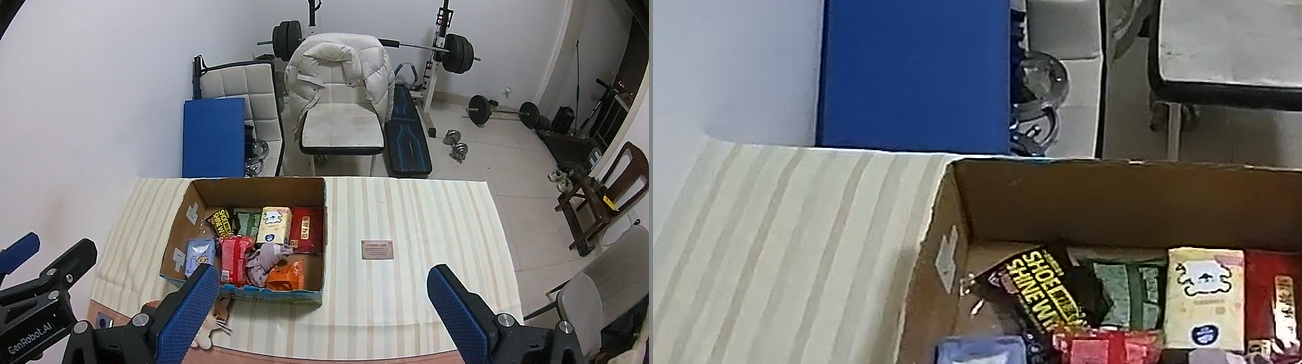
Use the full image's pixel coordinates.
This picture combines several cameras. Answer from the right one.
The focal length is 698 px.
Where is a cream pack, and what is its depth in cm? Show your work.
Position in the image: (1205, 299)
Endpoints: (1164, 300), (1244, 300)
Span in the image = 1244 − 1164 = 80 px
Real span ≈ 6.3 cm
Distance from the camera = focal length × real span ÷ span in the image = 698 × 6.3 ÷ 80 = 55.0 cm
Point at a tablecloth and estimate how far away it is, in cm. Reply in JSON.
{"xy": [776, 251], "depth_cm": 63.2}
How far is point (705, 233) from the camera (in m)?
0.65
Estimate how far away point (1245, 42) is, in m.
1.25
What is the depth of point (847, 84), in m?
1.01
